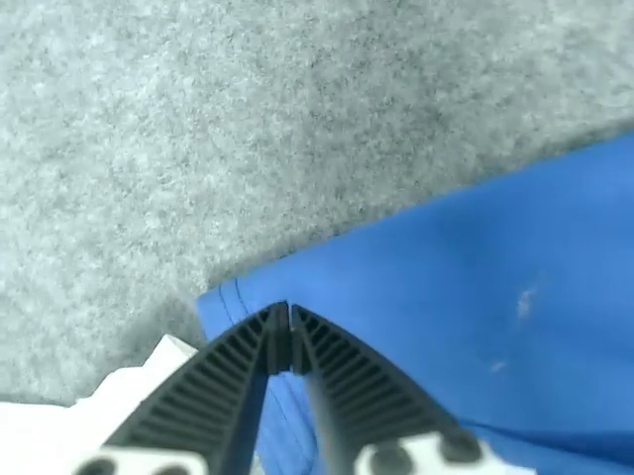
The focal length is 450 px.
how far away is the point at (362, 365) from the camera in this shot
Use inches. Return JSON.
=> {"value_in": 4.0}
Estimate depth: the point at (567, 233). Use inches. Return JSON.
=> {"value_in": 6.7}
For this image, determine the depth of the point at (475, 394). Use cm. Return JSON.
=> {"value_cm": 17.8}
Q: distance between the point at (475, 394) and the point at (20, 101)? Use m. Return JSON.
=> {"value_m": 0.228}
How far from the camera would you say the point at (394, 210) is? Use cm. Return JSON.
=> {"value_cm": 17.9}
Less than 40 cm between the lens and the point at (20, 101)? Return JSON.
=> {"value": true}
